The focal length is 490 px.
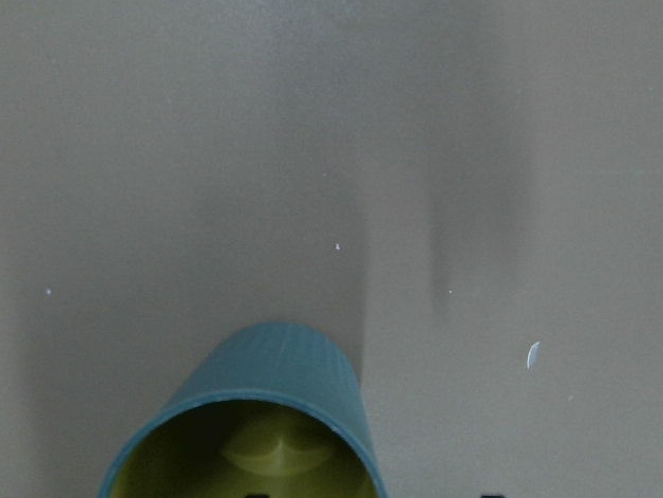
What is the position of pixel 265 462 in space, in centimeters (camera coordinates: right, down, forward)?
(-3.1, 10.1, 23.2)

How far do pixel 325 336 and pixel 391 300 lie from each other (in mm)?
35

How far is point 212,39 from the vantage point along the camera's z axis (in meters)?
0.22

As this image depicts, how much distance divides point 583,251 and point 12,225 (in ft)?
0.86

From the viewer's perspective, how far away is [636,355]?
23.1 cm

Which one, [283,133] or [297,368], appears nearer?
[297,368]

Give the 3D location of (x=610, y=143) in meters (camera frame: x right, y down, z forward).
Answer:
(0.127, -0.048, 0.222)

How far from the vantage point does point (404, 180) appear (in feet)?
0.73

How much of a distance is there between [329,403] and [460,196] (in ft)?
0.39

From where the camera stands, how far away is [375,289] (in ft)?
0.74

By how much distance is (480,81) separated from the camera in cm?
22.0

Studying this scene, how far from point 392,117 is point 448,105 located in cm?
2.6

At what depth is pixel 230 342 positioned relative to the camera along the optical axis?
20.9 cm

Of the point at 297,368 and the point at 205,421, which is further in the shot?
the point at 205,421

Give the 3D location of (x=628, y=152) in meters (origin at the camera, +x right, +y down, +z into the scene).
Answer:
(0.136, -0.044, 0.223)

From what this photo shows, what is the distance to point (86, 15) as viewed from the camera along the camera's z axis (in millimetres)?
216

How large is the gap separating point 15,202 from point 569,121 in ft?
0.84

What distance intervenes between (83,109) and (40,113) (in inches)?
0.78

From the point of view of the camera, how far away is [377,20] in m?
0.22

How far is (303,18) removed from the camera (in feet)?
0.71
